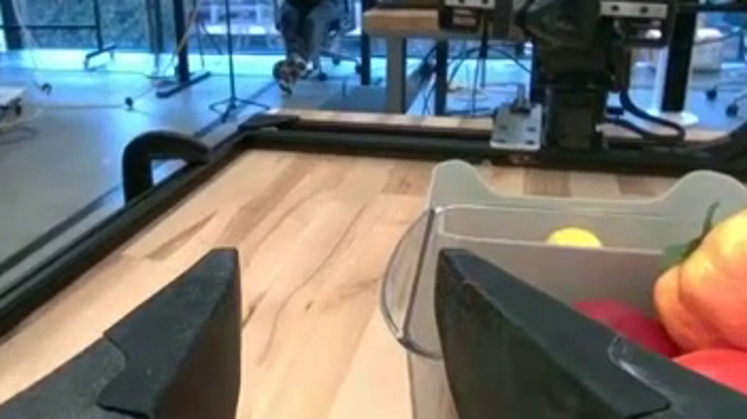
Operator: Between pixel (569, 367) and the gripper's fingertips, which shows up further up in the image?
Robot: the gripper's fingertips
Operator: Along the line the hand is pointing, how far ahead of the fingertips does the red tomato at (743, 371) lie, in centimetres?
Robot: 12.4 cm
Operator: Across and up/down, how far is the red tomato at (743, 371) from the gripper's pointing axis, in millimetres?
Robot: 170 mm to the right, then 109 mm down
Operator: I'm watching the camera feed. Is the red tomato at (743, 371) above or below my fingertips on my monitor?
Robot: below
